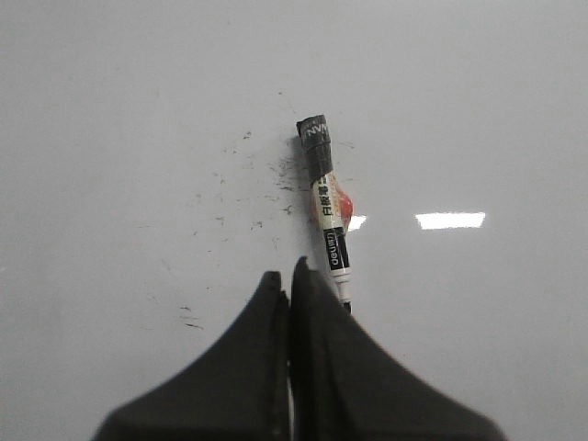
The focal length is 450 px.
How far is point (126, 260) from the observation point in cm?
33.7

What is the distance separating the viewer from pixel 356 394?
0.213 ft

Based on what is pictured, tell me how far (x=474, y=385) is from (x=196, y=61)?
31.5 cm

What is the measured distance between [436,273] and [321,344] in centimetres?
27.3

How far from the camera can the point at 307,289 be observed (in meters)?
0.106

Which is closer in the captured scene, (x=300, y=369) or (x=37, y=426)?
(x=300, y=369)

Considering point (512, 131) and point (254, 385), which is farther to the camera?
point (512, 131)

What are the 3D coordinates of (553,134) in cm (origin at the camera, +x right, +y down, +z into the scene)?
(19.7, -5.0, 34.6)

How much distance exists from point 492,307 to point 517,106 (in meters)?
0.154

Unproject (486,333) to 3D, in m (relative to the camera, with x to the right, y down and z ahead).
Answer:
(0.139, 0.096, 0.328)

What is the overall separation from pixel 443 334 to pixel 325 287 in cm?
25.3

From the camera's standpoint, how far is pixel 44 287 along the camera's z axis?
0.341 metres

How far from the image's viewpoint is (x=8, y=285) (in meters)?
0.345

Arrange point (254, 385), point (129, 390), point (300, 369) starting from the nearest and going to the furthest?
point (254, 385)
point (300, 369)
point (129, 390)

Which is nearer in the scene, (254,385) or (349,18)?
(254,385)

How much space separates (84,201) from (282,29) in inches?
7.86

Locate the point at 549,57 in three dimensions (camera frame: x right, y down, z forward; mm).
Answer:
(197, -110, 351)

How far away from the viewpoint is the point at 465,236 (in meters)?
0.338

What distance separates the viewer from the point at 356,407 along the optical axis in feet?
0.201

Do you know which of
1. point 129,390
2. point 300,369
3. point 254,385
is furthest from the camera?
point 129,390

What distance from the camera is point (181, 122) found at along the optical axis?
344 millimetres

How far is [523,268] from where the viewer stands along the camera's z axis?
1.093 ft

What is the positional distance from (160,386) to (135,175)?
0.297 meters
